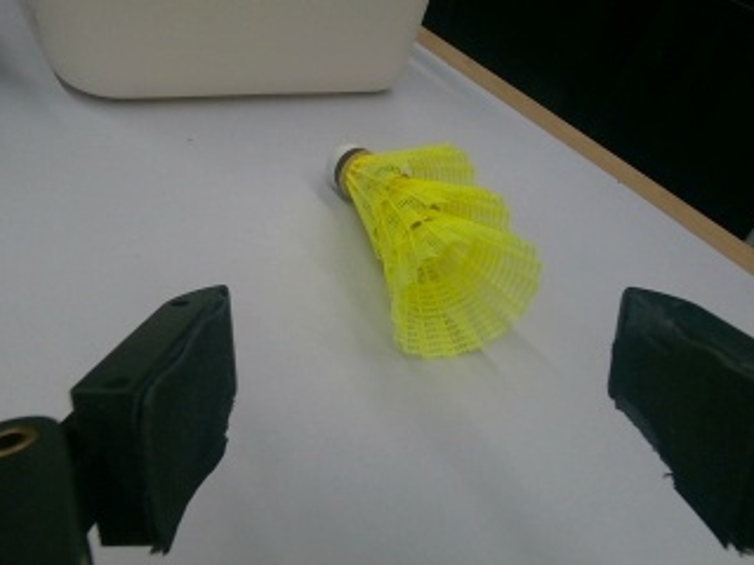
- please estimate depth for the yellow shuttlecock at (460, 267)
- Approximately 23.6 centimeters.
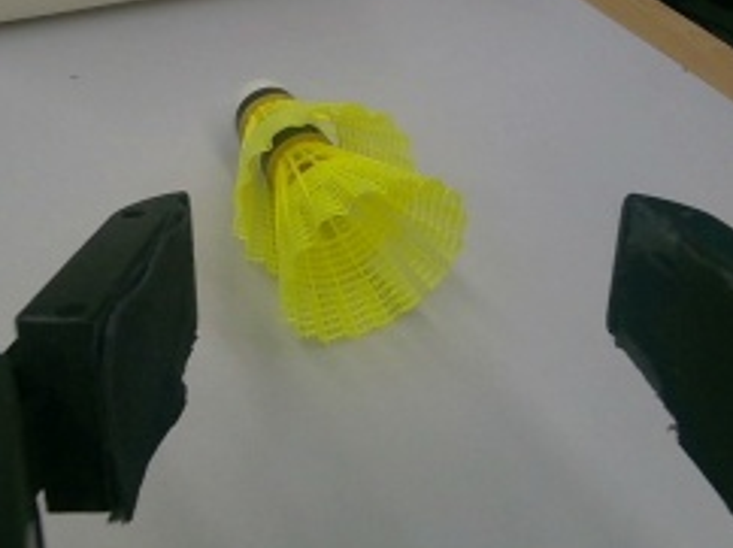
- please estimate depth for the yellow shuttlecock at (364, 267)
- Approximately 23.0 centimeters.
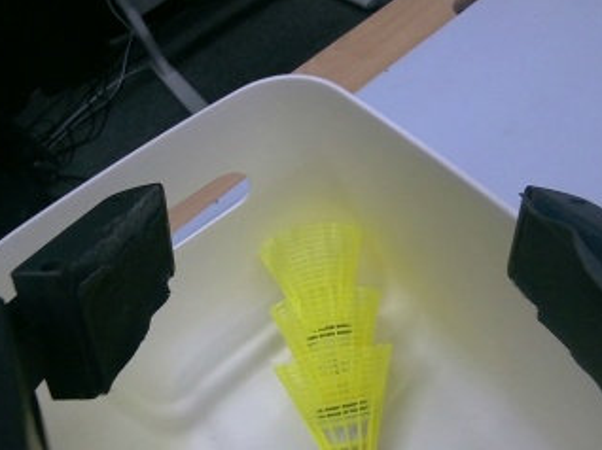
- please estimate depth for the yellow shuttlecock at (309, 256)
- Approximately 23.9 centimeters.
